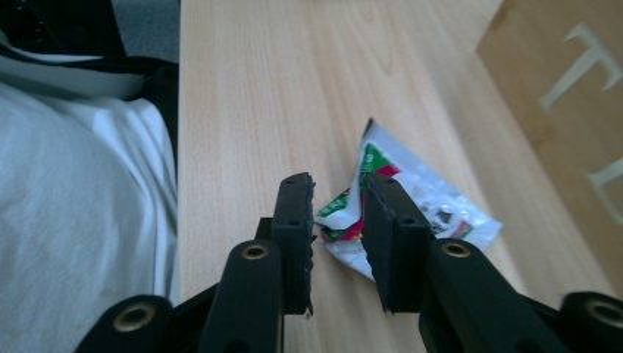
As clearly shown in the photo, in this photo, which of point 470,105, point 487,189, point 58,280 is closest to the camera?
point 58,280

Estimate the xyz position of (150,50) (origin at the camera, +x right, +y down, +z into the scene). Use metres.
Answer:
(-0.560, -0.438, 1.109)

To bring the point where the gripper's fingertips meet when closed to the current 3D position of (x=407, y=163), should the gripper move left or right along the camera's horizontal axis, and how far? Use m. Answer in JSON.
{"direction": "right", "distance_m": 0.037}

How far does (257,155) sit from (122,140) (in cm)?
10.8

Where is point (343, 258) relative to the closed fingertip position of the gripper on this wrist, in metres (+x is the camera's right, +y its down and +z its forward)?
(0.004, 0.027, 0.020)

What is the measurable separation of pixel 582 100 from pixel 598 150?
22mm

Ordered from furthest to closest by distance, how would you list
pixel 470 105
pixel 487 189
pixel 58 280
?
pixel 470 105, pixel 487 189, pixel 58 280

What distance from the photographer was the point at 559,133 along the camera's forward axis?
150mm

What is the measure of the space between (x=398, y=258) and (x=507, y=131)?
5.46 inches

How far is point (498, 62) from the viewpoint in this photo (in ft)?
0.60

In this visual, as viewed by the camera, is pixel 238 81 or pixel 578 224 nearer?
pixel 578 224

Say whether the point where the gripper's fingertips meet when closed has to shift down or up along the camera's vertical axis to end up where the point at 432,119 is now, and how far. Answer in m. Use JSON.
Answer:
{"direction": "up", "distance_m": 0.038}

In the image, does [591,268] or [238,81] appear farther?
[238,81]

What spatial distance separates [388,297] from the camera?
0.08 metres

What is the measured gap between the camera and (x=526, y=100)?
167 mm

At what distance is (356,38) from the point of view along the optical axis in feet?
0.68

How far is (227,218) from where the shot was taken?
148mm

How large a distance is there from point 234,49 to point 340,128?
0.292 ft

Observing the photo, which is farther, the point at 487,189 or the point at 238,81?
the point at 238,81

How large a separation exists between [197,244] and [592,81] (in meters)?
0.18

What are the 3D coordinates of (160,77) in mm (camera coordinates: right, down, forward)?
(-132, -87, 281)

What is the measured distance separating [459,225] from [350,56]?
0.12m

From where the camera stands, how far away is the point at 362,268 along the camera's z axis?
0.13m

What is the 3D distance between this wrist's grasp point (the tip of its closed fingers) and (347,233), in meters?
0.03

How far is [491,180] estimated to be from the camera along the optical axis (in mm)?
158

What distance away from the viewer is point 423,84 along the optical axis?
18.8 centimetres

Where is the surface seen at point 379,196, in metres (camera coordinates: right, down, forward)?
(0.019, 0.005, 0.087)
